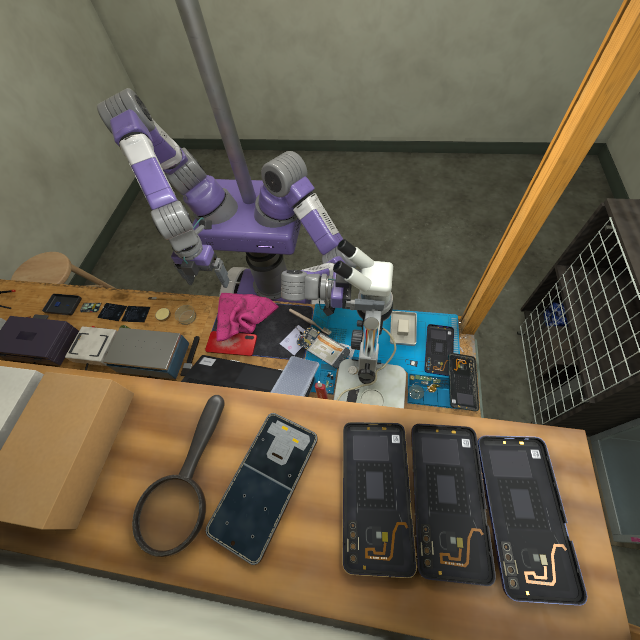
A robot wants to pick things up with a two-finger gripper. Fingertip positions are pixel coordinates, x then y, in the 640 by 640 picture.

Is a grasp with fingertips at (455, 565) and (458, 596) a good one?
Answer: Yes

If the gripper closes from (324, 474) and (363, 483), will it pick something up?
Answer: Yes

